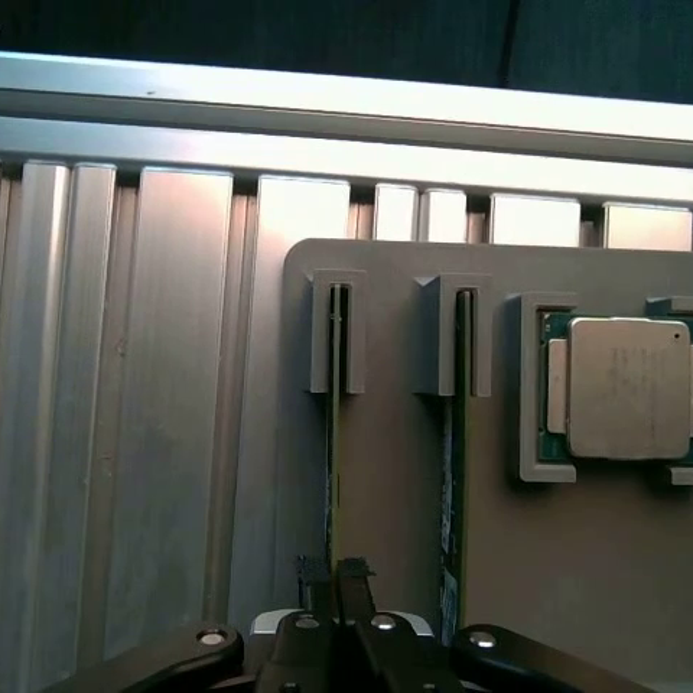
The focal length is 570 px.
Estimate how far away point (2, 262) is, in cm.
19.1
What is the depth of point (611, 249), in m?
0.188
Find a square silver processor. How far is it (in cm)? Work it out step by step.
Pixel: (630, 389)
Edges: (629, 319), (629, 459)
Apparent size = 459 - 319 = 140 px
Actual size ~ 4.2 cm
Distance from the camera = focal length * actual size / apparent size = 570 * 4.2 / 140 = 17.1 cm
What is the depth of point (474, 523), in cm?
18.1
